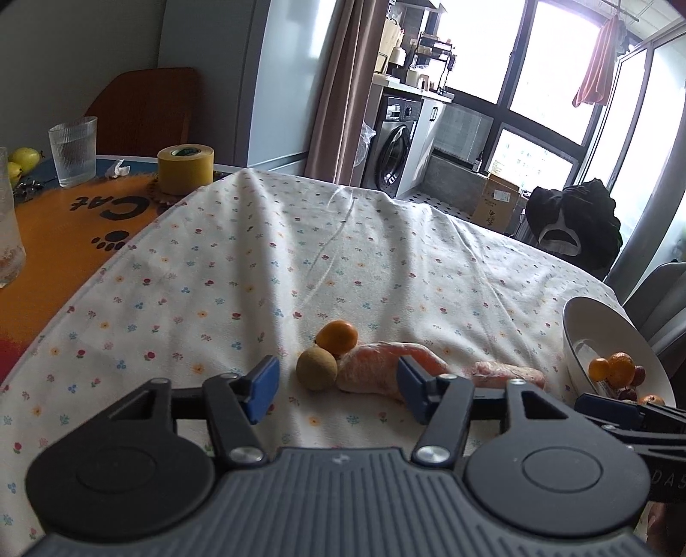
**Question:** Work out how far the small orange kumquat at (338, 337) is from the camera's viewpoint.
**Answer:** It's 21.9 centimetres away.

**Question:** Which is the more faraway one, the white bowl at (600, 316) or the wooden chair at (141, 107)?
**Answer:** Probably the wooden chair.

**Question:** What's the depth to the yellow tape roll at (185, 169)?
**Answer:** Estimated at 35.6 centimetres.

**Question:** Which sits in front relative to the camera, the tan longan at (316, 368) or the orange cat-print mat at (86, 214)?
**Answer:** The tan longan is nearer the lens.

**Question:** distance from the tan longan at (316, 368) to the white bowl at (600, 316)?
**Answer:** approx 35.9 centimetres

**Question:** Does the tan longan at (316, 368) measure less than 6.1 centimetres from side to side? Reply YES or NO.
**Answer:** YES

